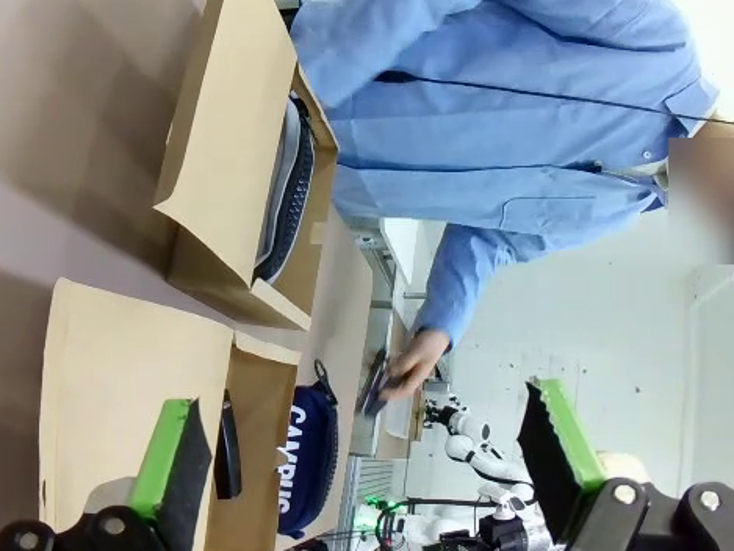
(1) What's the depth to the box seen at 125,393 (mm)? Roughly is fine. Return JSON.
Solution: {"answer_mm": 317}
(2) how much further back is the pencil case seen at 307,456 compared to the surface at 157,374
[mm] Roughly is fine. Return JSON.
Solution: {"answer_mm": 435}
(3) Where along the depth axis is the surface at 705,492, counting from the camera (mm)? Roughly is fine. Return JSON.
Solution: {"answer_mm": 88}
(4) The surface at 662,277 or the surface at 212,118: which one is nearer the camera? Return JSON.
Solution: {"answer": "surface at 212,118"}
(5) Tell me how far into the scene the surface at 367,111 sits, measured from the camera. [mm] Roughly is fine. Return JSON.
Solution: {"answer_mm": 766}
(6) Roughly how far is the box seen at 125,393 from the pencil case seen at 307,456 in the actual scene (mm)? Roughly is fine. Return JSON.
Solution: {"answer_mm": 506}
(7) How far is it from the surface at 212,118 over to the surface at 662,277 (mm)? Roughly is fine. Return JSON.
Solution: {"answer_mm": 3654}
(8) Does the surface at 413,151 or the surface at 2,381 sit farther from the camera? Return JSON.
Solution: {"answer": "surface at 413,151"}
